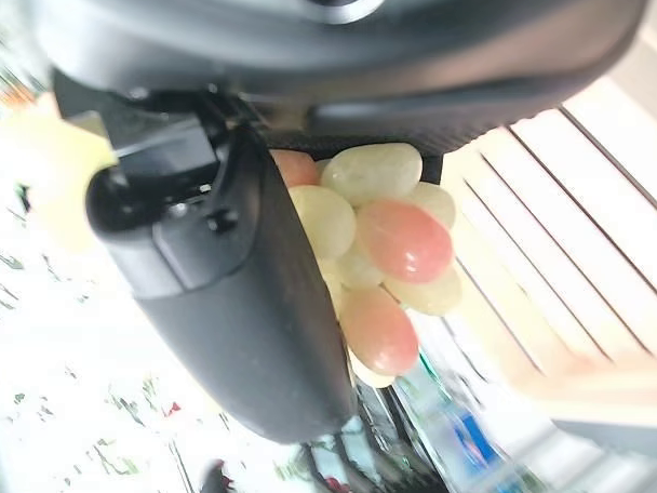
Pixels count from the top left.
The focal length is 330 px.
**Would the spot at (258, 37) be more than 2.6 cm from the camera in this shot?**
yes

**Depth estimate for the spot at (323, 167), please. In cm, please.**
It's roughly 10.2 cm from the lens.

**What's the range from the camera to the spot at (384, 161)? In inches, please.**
3.7 in from the camera.

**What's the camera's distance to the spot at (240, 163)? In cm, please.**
About 5.3 cm.

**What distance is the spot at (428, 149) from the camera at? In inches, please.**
The spot at (428, 149) sits about 3.9 in away.

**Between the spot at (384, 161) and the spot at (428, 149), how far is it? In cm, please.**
1.4 cm

